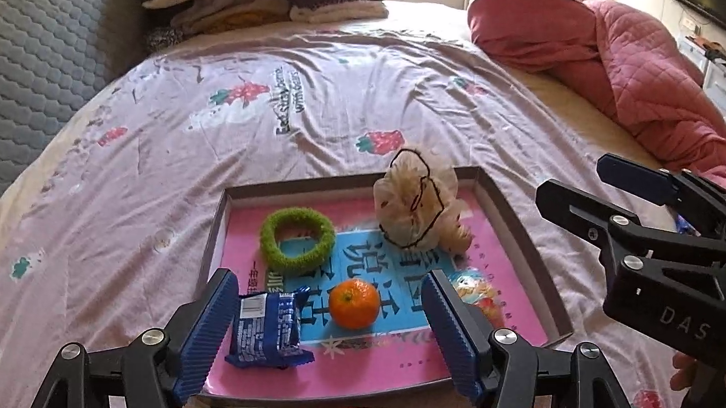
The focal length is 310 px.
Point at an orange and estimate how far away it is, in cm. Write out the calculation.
Pixel: (353, 300)
Opposite edges: (328, 303), (380, 303)
Span in pixels = 380 − 328 = 52 px
True span ≈ 3.9 cm
Distance from the camera = focal length × true span / span in pixels = 310 × 3.9 / 52 = 23.2 cm
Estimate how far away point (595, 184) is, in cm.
33.5
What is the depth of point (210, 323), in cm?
8.6
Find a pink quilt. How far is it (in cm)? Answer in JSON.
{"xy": [543, 31], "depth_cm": 59.3}
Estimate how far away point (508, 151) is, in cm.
40.4
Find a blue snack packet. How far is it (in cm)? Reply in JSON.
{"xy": [266, 327], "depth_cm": 21.4}
